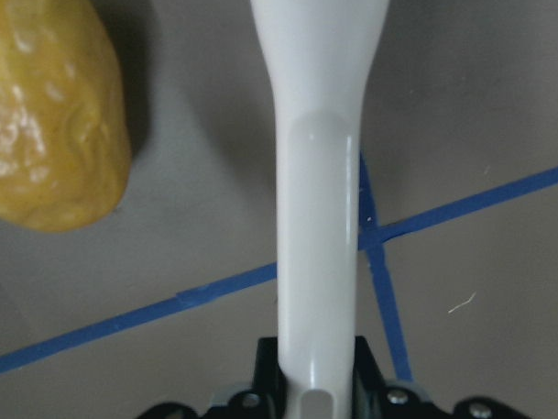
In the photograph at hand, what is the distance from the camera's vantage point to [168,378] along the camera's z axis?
23.8 centimetres

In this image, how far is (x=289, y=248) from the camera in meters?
0.121

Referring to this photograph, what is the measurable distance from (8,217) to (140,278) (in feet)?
0.264

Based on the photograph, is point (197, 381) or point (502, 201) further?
point (197, 381)

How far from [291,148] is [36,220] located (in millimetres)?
86

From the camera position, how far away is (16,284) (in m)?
0.196

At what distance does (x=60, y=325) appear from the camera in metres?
0.211

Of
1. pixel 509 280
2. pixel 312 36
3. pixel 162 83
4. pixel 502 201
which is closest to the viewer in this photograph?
pixel 312 36

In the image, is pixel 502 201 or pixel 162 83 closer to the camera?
pixel 162 83

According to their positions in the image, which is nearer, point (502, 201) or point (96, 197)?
point (96, 197)

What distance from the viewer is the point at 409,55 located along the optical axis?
17.4 cm

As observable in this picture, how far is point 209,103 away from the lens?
0.562ft

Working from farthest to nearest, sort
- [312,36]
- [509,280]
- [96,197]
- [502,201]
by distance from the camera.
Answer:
[509,280] > [502,201] > [96,197] > [312,36]

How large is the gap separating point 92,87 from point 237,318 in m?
0.143

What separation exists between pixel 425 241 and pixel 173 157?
13.3cm

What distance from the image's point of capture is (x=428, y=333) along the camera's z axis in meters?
0.252

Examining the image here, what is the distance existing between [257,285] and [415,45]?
0.435 feet

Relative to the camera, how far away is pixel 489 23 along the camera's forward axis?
173 millimetres

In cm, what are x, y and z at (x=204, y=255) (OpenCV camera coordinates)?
(-3.6, 2.2, 20.4)

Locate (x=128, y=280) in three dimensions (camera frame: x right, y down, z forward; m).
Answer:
(-0.072, 0.034, 0.204)

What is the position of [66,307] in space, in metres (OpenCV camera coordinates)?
(-0.103, 0.048, 0.206)

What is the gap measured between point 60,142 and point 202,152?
0.218 ft

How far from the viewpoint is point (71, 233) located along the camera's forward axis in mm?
189
